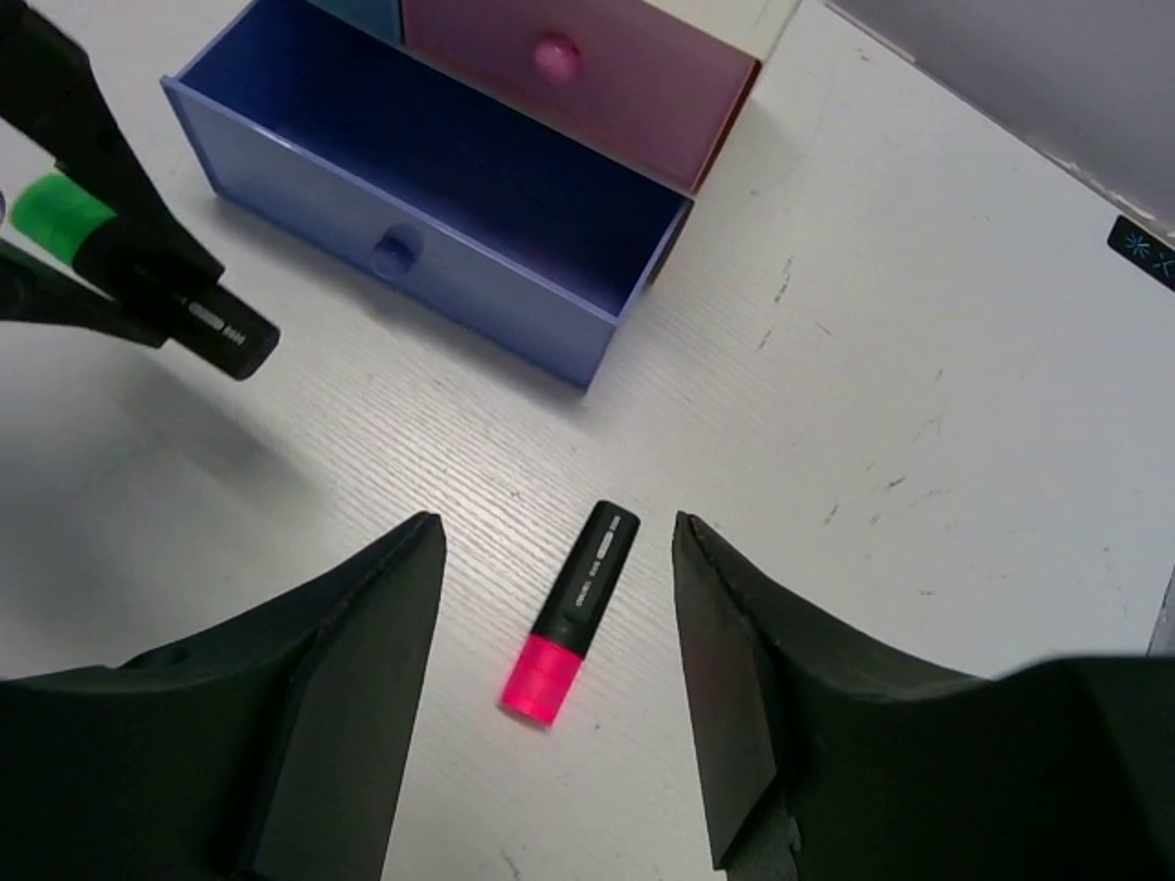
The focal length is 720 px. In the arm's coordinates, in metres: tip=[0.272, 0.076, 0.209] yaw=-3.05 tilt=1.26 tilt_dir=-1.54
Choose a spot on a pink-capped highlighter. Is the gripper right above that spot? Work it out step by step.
Pink-capped highlighter: at (560, 637)
Where the gripper would land: (498, 637)
Gap right in the image ≈ 0.027 m
Gap up in the image ≈ 0.000 m
Image right, in the arm's axes = (cos(yaw), sin(yaw)) = (cos(-3.05), sin(-3.05)) = (-0.996, -0.091)
Image up, in the arm's axes = (-sin(yaw), cos(yaw)) = (0.091, -0.996)
Move = gap right × image right + gap up × image up = 0.027 × (-0.996, -0.091) + 0.000 × (0.091, -0.996) = (-0.027, -0.002) m
Goal = tip + move = (0.272, 0.076) + (-0.027, -0.002) = (0.245, 0.074) m
Length of the move = √((-0.027)² + (-0.002)²) = 0.027 m
Lined up (within 0.02 m)? 0.027 ≥ 0.02, so no
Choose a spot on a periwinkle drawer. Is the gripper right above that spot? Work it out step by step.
Periwinkle drawer: at (447, 193)
Where the gripper would land: (498, 637)
Gap right in the image ≈ -0.041 m
Gap up in the image ≈ 0.238 m
Image right, in the arm's axes = (cos(yaw), sin(yaw)) = (cos(-3.05), sin(-3.05)) = (-0.996, -0.091)
Image up, in the arm's axes = (-sin(yaw), cos(yaw)) = (0.091, -0.996)
Move = gap right × image right + gap up × image up = -0.041 × (-0.996, -0.091) + 0.238 × (0.091, -0.996) = (0.062, -0.233) m
Goal = tip + move = (0.272, 0.076) + (0.062, -0.233) = (0.334, -0.157) m
Length of the move = √(0.062² + (-0.233)²) = 0.241 m
Lined up (within 0.02 m)? 0.241 ≥ 0.02, so no
